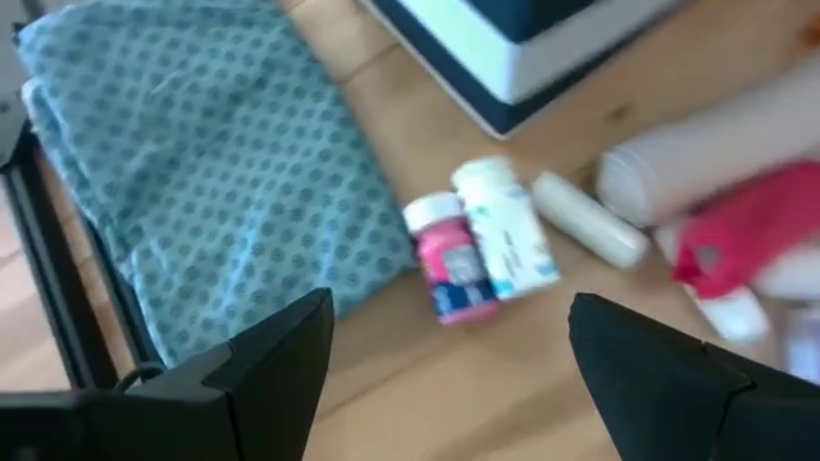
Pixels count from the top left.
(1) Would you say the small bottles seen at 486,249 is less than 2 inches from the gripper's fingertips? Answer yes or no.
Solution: No.
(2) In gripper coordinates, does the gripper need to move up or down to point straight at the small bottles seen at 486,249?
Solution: Down.
